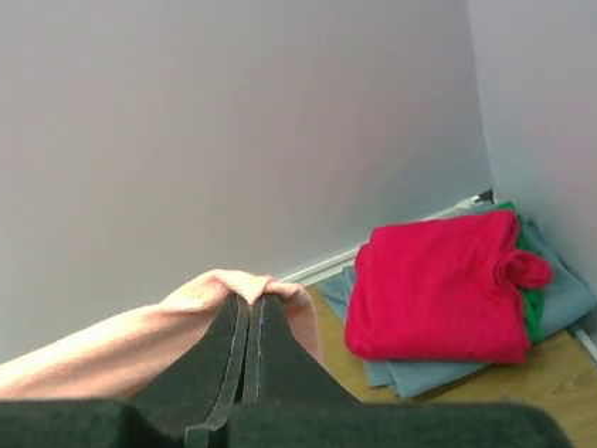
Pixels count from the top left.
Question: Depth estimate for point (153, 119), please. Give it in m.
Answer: 0.678

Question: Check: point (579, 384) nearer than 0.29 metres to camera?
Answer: no

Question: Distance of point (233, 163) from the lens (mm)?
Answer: 747

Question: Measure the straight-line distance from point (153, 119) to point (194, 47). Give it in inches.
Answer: 4.1

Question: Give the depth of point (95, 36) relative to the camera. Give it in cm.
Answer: 60.1

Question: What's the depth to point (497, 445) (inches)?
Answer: 1.3

